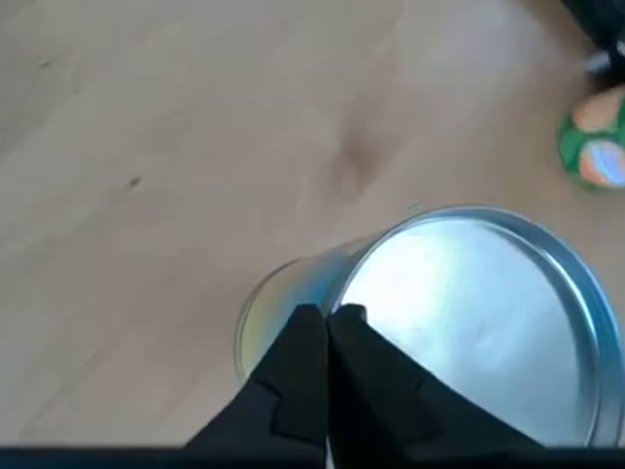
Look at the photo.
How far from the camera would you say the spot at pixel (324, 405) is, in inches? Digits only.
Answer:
2.6
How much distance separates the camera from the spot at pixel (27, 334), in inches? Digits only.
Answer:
9.2
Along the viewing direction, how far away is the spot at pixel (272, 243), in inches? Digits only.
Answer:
11.3
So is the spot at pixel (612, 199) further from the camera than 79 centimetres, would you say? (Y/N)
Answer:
N
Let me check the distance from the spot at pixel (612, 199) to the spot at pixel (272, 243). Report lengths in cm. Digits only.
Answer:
24.8
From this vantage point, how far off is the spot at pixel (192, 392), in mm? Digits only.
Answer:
263
